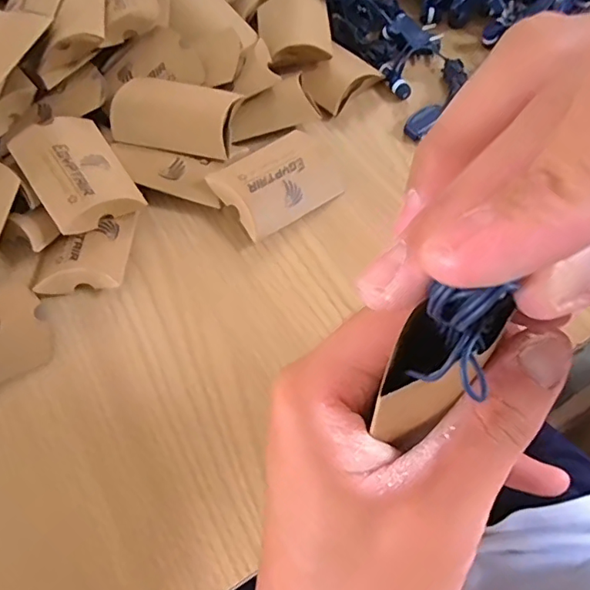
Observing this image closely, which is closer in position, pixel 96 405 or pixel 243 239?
pixel 96 405

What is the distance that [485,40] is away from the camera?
1.381 feet

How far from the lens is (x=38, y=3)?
0.375m

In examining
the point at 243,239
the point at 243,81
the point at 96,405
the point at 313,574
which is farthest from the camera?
the point at 243,81

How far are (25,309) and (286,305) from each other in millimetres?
157

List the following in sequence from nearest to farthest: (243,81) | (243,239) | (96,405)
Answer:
(96,405) < (243,239) < (243,81)

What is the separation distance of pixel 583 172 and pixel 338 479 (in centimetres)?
9.4

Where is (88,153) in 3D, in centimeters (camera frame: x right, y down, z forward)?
(-13.6, -9.4, 33.9)

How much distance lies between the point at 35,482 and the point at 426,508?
231 mm

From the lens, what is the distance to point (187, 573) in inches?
9.97

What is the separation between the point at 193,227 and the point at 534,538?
0.360 metres

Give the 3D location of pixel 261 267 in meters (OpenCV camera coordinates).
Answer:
(-0.022, -0.018, 0.332)

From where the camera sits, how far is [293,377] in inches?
5.90

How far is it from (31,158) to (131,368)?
15.0cm

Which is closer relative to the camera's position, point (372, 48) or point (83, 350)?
point (83, 350)

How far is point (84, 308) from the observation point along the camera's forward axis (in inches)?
12.51

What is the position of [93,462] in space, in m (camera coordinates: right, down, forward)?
(-0.110, 0.091, 0.279)

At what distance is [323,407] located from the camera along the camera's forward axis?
0.460ft

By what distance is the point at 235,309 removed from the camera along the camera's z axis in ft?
1.055

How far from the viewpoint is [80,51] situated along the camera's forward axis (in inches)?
14.23

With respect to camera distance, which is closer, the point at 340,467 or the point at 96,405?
the point at 340,467

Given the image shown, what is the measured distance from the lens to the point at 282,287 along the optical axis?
328 mm
